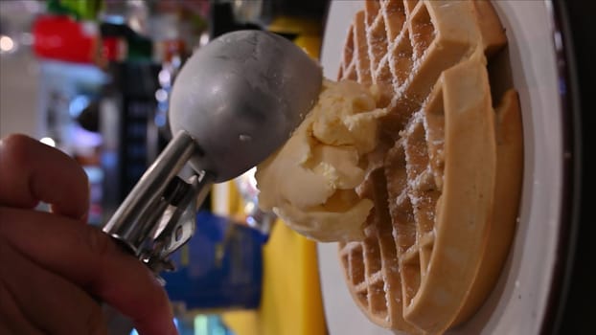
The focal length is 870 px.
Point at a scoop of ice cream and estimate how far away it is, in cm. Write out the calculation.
Location: (325, 165)
Opposite edges: (300, 232), (355, 82)
Size in pixels = sqrt((355 - 300)^2 + (232 - 82)^2) = 160 px
Physical size ≈ 6.5 cm
Distance = focal length * physical size / size in pixels = 870 * 6.5 / 160 = 35.3 cm
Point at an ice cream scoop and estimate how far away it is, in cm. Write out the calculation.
Location: (217, 132)
Opposite edges: (128, 247), (287, 40)
Size in pixels = sqrt((287 - 128)^2 + (247 - 40)^2) = 261 px
Physical size ≈ 10.5 cm
Distance = focal length * physical size / size in pixels = 870 * 10.5 / 261 = 35.0 cm
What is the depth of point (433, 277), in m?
0.31
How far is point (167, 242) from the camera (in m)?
0.34
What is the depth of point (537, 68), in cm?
29.4
